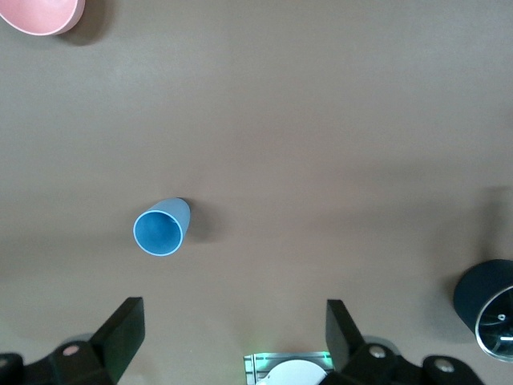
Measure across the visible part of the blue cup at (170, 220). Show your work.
Real size ≈ 10.8 cm
Opposite edges: (142, 249), (187, 204)
Size in pixels = √((187 - 142)² + (249 - 204)²) = 64 px
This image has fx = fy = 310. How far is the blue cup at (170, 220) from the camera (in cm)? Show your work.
Distance = focal length · real size / size in pixels = 310 · 10.8 / 64 = 52.3 cm
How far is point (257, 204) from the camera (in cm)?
57.4
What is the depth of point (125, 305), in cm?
13.7
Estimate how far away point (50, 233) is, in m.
0.606
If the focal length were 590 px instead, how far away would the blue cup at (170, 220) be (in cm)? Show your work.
Distance = focal length · real size / size in pixels = 590 · 10.8 / 64 = 99.6 cm
